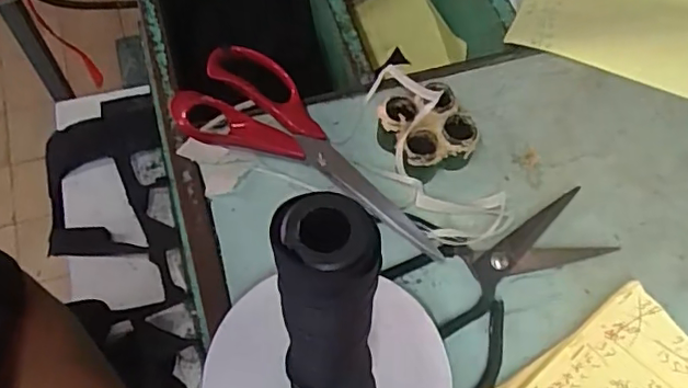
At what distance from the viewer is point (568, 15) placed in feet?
1.718

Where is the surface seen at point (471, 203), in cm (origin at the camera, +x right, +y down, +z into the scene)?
(8.5, 0.6, 41.0)

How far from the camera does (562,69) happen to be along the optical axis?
0.472 metres

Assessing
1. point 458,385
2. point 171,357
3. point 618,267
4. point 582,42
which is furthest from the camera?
point 171,357

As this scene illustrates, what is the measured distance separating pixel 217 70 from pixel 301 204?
25.1 cm

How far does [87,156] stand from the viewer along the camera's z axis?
31.89 inches

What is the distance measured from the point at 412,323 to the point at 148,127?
562 millimetres

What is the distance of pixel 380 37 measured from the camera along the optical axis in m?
0.724

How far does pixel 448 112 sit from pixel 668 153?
6.32 inches

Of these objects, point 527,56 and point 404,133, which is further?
point 527,56

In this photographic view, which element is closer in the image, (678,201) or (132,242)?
(678,201)

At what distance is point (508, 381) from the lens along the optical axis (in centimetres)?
35.1

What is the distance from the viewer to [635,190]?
42.3 centimetres

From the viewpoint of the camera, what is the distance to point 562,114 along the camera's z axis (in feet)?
1.475

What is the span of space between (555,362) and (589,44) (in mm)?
264

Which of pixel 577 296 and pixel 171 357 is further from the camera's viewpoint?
pixel 171 357

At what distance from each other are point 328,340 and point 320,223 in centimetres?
6.6

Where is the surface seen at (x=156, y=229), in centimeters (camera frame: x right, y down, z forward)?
(-22.1, 4.2, 72.6)

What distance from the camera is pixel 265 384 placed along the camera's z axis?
0.348 m

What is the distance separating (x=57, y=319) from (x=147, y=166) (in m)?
0.398

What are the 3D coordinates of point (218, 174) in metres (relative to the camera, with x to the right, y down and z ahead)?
(-0.086, -0.013, 0.422)

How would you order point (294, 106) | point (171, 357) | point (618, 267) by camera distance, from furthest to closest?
1. point (171, 357)
2. point (294, 106)
3. point (618, 267)

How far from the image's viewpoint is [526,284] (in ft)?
1.272
